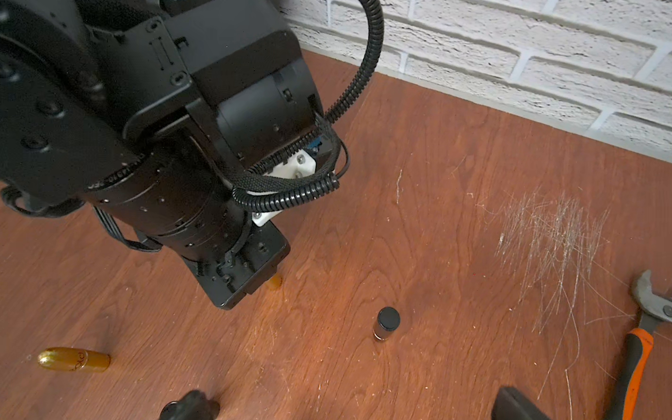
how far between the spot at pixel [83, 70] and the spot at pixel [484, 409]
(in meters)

0.379

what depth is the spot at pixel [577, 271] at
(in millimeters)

356

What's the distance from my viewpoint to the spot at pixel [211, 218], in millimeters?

206

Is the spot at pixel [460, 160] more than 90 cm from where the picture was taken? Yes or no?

no

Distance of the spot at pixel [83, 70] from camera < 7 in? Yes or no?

yes

